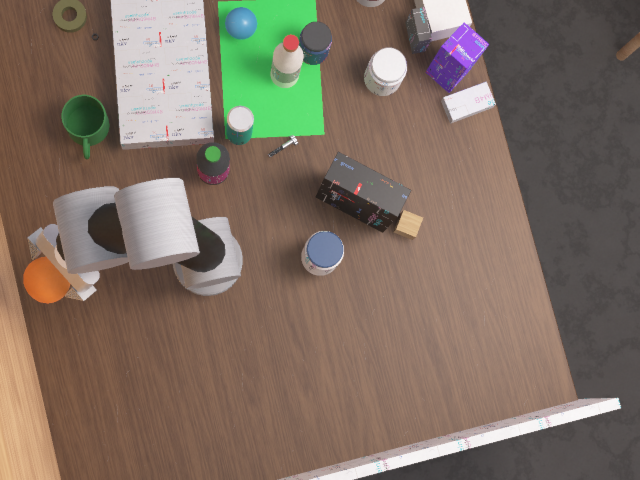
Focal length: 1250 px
Input: Depth to the jar at [322, 253], please. Answer in metres. Format: JSON
Output: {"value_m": 2.45}
Input: What depth would a depth sensor at the camera report for the block at [408, 225], in metres? Format: JSON
Output: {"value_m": 2.56}
Input: From the viewpoint of this shot, is the box at [362, 193] under 5 m away? Format: JSON
Output: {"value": true}
Input: What's the distance from my viewpoint to the point at [140, 18], in metres? Format: JSON
Output: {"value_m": 2.56}
Input: How far is the point at [168, 47] from me, looking through this camera, in metres? Format: JSON
Output: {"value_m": 2.55}
Input: Where along the depth axis is the point at [204, 161], counting from the camera, in metres? Format: JSON
Output: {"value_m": 2.45}
Input: Could you work out the distance between the block at [408, 225] and the box at [362, 193], in metres? Format: JSON
Output: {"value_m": 0.21}
Input: If I'm looking through this camera, how far away is the point at [337, 129], in metres? Format: JSON
Output: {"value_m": 2.62}
